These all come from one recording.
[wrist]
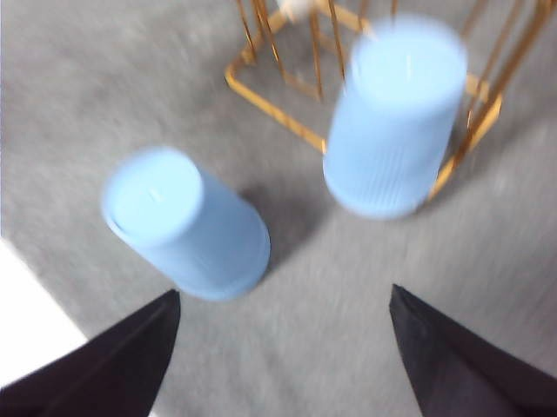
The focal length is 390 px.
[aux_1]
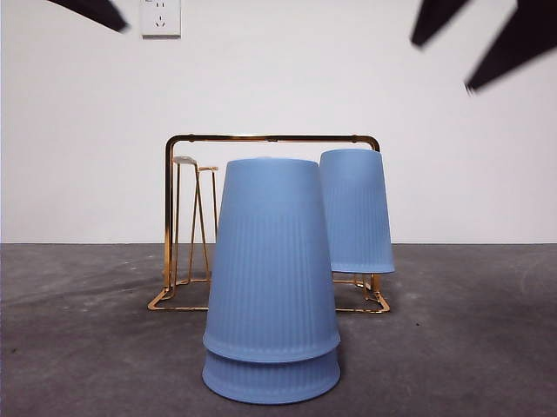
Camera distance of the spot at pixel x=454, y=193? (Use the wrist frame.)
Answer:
Around 313 mm.
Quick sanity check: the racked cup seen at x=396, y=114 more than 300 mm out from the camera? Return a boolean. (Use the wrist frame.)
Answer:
False
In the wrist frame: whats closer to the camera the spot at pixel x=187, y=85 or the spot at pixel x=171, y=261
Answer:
The spot at pixel x=171, y=261 is nearer.
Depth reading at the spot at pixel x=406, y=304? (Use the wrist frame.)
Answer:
I'd estimate 108 mm.
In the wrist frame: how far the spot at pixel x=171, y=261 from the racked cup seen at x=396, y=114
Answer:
They're about 151 mm apart.
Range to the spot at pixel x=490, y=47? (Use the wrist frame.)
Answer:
Its depth is about 354 mm.
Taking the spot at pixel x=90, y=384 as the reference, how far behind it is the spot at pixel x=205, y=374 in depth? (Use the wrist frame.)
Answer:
The spot at pixel x=205, y=374 sits 222 mm further back.
